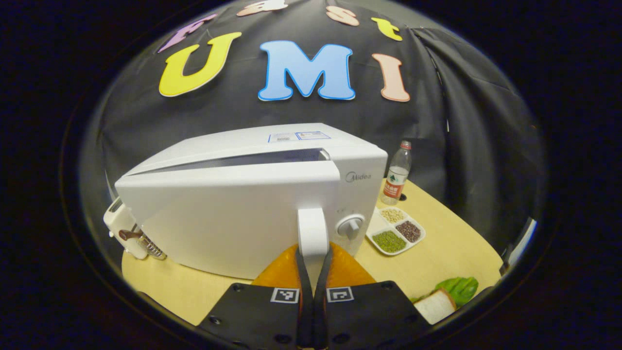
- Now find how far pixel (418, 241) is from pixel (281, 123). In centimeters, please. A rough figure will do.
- About 59 cm
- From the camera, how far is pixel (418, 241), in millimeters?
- About 307 mm
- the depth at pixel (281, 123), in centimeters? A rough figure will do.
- About 50 cm
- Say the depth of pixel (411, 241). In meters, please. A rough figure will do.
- About 0.31 m
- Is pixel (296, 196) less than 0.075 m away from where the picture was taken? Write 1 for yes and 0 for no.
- 0
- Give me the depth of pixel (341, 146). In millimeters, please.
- About 180 mm
